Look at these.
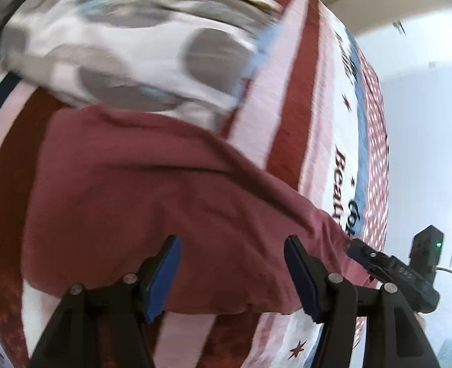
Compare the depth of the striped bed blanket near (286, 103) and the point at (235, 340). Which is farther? That's the striped bed blanket near (286, 103).
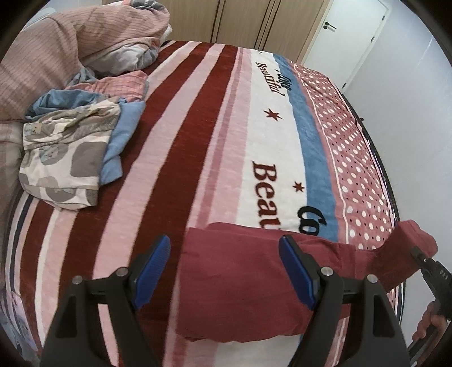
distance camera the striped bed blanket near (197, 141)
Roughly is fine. Depth: 347 mm.
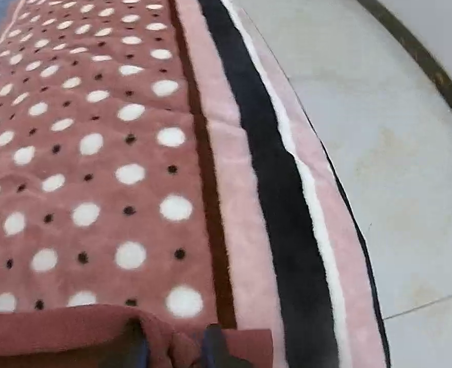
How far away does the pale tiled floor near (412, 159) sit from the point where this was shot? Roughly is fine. Roughly 949 mm.
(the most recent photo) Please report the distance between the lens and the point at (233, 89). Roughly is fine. Close to 268 mm.
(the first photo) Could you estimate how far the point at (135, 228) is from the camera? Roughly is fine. Maybe 152 mm.
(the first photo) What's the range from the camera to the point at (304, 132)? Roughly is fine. Maybe 316 mm.
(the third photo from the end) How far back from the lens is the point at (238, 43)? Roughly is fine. The camera is 169 mm from the point at (238, 43).
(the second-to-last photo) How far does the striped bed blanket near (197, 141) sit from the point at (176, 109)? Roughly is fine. It comes to 127 mm.
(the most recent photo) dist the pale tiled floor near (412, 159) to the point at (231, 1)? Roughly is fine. Close to 842 mm.
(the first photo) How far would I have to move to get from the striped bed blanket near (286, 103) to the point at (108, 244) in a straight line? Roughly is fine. roughly 313 mm
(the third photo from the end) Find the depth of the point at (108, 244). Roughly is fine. Maybe 138 mm.
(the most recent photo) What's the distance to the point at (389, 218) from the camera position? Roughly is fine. Roughly 821 mm.
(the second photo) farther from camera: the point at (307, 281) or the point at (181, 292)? Looks like the point at (181, 292).
